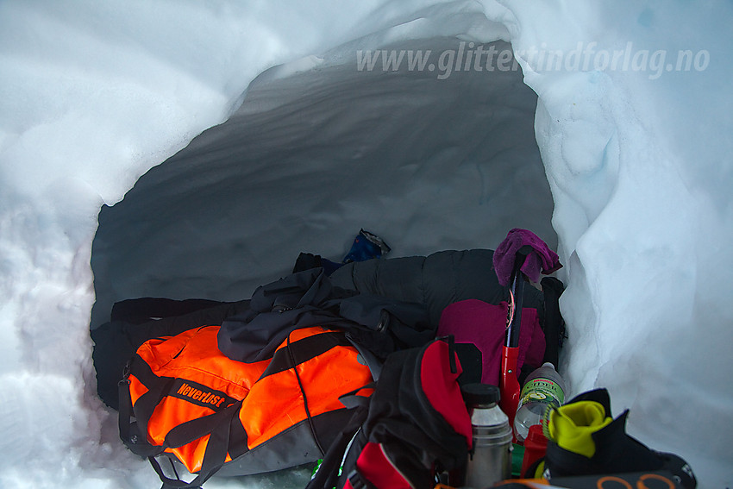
For a two-finger grasp, how wide is the water bottle at [537, 398]?
6 cm.

I'm wondering how far the green bottle label at [541, 392] is from the water bottle at [537, 398].
3 cm.

In the real world, how long is the green bottle label?
7 cm.

From this vantage point, how far off is the water bottle at [537, 398]?
101 cm.

